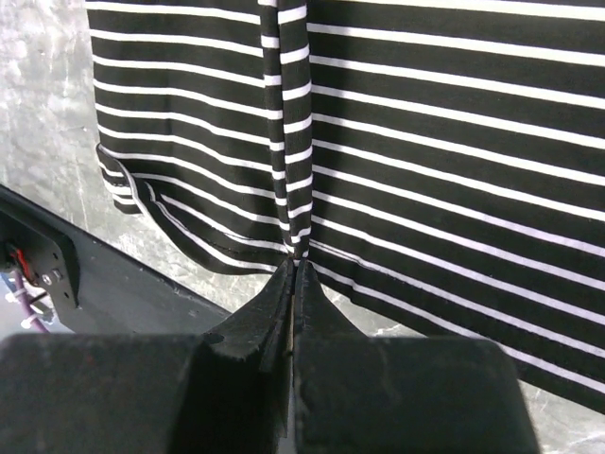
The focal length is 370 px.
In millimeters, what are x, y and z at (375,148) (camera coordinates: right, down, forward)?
(22, -26, 126)

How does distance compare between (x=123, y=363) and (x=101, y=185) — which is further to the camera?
(x=101, y=185)

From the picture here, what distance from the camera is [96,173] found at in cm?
22.6

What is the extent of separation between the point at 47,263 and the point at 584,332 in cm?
34.7

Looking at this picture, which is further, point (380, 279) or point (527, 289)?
point (380, 279)

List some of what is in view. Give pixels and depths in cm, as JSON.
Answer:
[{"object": "dark base rail", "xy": [113, 284], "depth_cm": 27.1}]

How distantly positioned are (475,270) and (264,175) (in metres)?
0.088

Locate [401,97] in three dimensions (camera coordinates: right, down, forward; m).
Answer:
(0.029, -0.040, 0.116)

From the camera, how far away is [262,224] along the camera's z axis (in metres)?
0.165

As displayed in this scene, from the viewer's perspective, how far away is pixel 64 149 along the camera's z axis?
0.764 feet

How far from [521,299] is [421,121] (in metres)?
0.068

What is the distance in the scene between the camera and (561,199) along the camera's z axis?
0.107 meters

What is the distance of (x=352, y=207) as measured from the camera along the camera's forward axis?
0.140 m

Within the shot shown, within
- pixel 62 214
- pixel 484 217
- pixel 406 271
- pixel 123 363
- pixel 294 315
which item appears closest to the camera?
pixel 123 363

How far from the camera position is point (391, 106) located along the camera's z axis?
11.8cm

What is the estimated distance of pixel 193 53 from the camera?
0.487 feet

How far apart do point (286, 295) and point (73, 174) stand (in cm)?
20.5

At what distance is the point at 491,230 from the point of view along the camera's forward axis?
120mm
